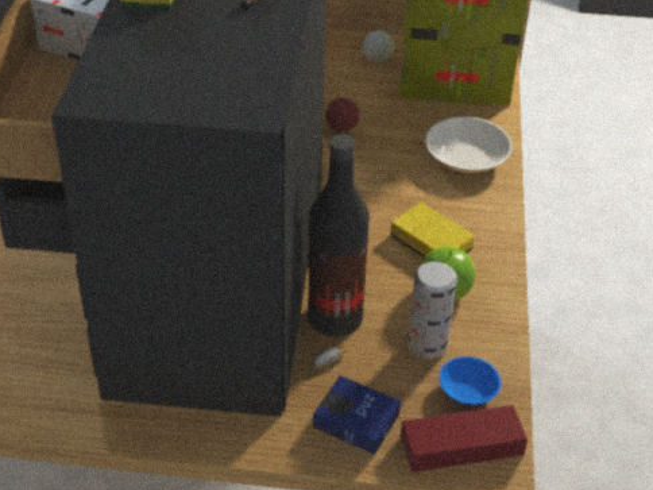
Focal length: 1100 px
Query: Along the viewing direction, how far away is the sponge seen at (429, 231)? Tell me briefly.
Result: Approximately 5.2 feet.
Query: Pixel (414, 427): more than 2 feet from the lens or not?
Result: yes
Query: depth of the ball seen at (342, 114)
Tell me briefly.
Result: 5.8 feet or so.
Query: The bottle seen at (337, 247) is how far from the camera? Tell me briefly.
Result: Roughly 4.5 feet from the viewpoint.
